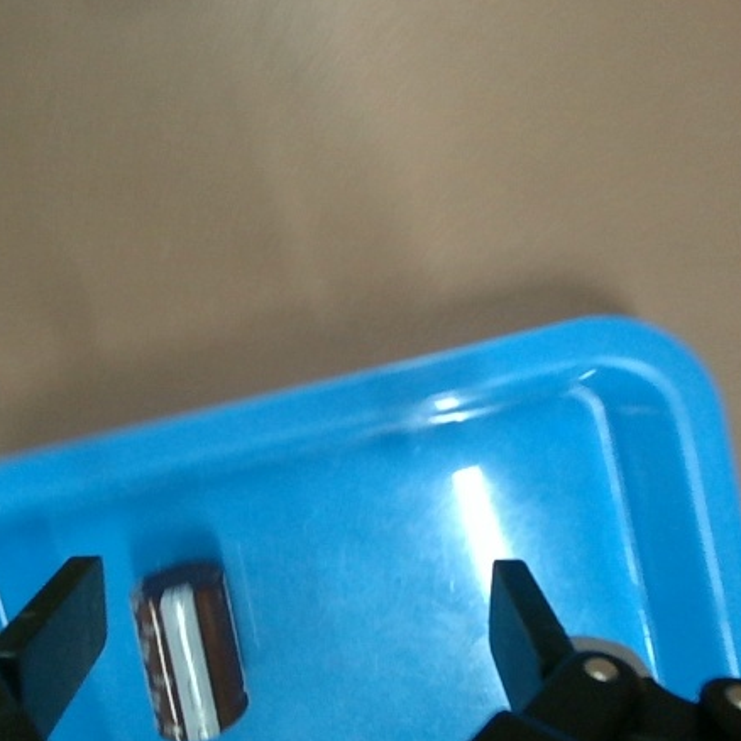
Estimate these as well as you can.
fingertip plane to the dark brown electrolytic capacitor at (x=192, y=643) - 3.8 cm.
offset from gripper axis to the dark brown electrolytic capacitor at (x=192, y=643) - Left: 3.6 cm and down: 3.5 cm.
